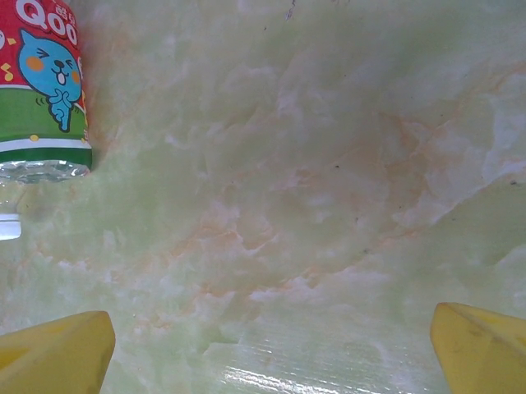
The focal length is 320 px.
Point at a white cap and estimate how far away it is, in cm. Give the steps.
Position in the image: (10, 221)
Endpoints: (10, 214), (10, 239)
Size in the image = 239 - 214 = 25 px
Real size: about 1.9 cm
Distance = focal length * real size / size in the image = 320 * 1.9 / 25 = 24.3 cm
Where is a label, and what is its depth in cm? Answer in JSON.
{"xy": [43, 106], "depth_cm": 19.5}
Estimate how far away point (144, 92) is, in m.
0.213
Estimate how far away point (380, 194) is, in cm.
14.3
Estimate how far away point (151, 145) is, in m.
0.208
